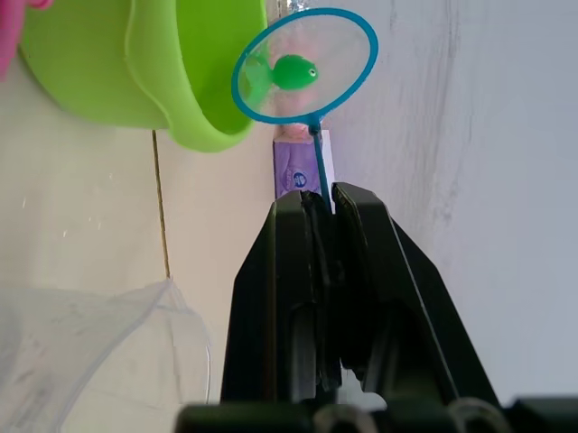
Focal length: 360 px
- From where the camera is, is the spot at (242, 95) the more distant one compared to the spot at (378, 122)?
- No
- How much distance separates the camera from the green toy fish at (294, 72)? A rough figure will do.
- Approximately 161 millimetres
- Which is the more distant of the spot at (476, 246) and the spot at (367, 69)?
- The spot at (476, 246)
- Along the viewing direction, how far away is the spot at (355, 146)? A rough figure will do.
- Approximately 601 millimetres
